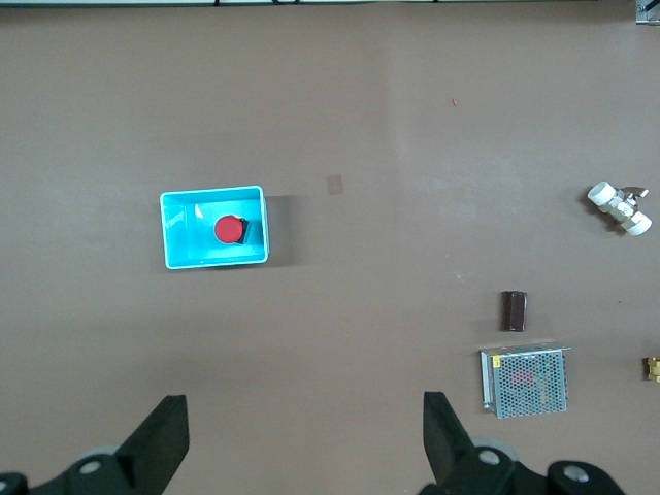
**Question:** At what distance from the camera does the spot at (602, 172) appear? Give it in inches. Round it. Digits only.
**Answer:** 25

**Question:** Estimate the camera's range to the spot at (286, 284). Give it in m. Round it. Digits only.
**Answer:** 0.63

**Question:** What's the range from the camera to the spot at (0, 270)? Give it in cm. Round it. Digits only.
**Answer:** 62

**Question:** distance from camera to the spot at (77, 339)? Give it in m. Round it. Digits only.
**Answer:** 0.63

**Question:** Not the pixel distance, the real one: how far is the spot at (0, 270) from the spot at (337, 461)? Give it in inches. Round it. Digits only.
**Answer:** 24

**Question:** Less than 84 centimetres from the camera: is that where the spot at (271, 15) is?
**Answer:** Yep.

